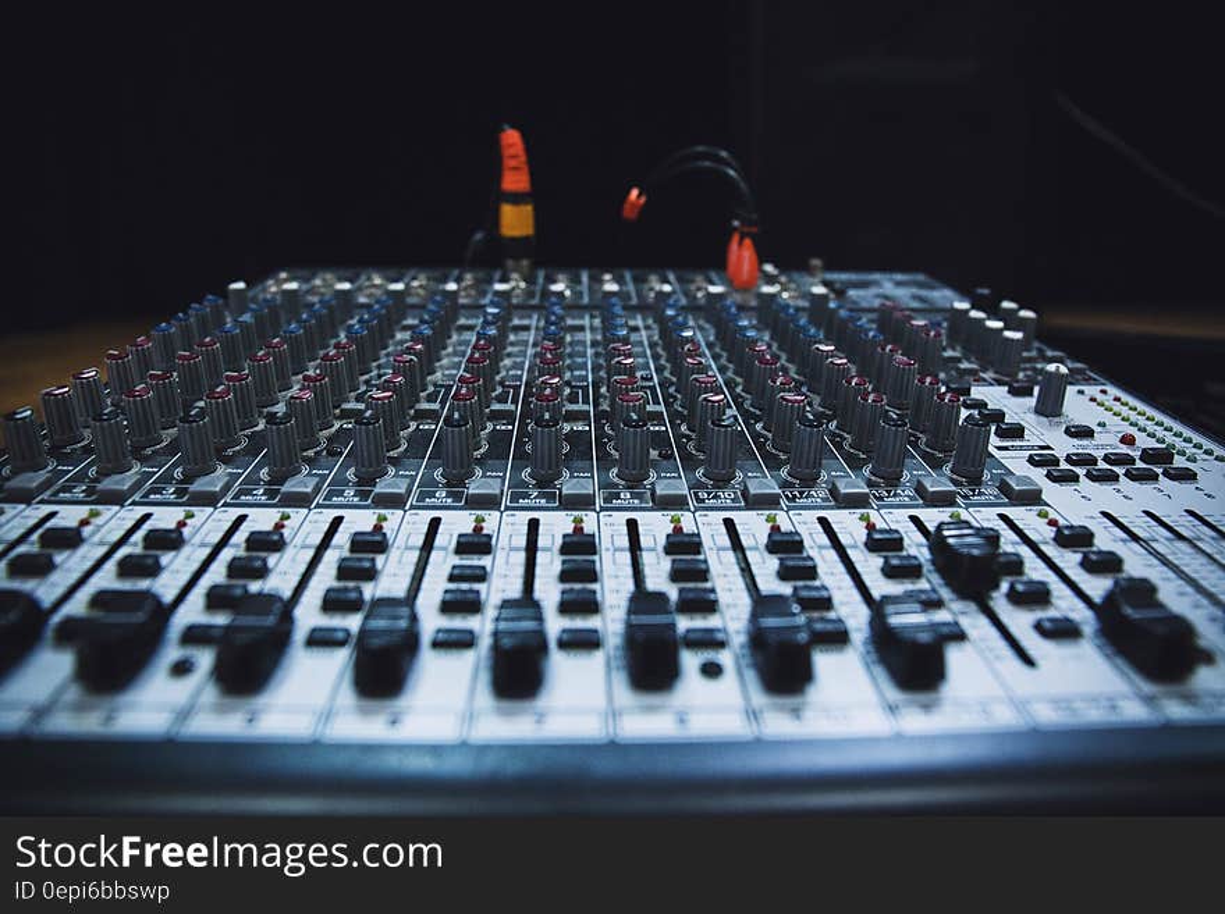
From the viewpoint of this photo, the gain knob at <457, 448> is 29.0 centimetres away.
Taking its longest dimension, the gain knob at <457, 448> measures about 2.0 centimetres.
